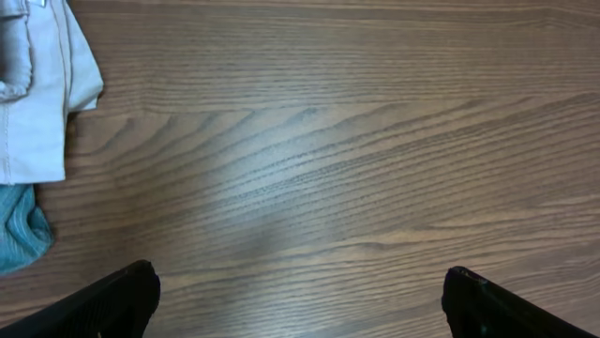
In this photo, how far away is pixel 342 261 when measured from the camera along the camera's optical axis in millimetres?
269

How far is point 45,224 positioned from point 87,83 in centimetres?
10.1

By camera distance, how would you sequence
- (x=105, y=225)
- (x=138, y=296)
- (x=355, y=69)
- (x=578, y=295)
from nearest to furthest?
(x=138, y=296)
(x=105, y=225)
(x=355, y=69)
(x=578, y=295)

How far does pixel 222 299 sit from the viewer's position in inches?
9.48

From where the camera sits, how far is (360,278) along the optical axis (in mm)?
272

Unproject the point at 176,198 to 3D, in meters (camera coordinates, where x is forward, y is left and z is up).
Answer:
(0.236, 0.097, -0.022)

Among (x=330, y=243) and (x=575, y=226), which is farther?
(x=575, y=226)

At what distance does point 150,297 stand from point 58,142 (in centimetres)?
15.3

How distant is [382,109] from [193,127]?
17.1 cm

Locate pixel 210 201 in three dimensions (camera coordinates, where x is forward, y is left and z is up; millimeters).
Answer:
(243, 72, -25)

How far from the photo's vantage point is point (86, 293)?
6.9 cm

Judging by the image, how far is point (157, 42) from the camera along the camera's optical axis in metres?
0.239

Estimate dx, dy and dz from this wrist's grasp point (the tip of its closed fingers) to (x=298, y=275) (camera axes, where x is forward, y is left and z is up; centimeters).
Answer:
(16.3, 0.1, -5.6)

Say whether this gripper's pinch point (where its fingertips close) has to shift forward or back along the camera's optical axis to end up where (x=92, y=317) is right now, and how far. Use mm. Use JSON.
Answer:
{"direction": "back", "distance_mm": 28}

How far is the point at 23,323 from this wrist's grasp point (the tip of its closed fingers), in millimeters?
64

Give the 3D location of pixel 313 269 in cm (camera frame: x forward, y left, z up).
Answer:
(26.2, -1.1, -8.6)

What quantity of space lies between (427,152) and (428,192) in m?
0.039

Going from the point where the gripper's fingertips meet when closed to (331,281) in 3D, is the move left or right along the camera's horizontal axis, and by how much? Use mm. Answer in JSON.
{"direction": "right", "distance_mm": 27}

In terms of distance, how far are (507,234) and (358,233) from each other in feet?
0.567

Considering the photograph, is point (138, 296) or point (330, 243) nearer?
point (138, 296)

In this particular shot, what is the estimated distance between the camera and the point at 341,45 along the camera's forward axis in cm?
28.0

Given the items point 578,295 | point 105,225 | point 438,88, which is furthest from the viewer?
point 578,295

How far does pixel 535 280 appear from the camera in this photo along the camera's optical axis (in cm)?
32.5

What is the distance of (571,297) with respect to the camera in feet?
1.105

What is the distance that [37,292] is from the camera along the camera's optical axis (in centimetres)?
20.9

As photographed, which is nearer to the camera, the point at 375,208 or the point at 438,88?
the point at 375,208

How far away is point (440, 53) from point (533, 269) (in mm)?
252
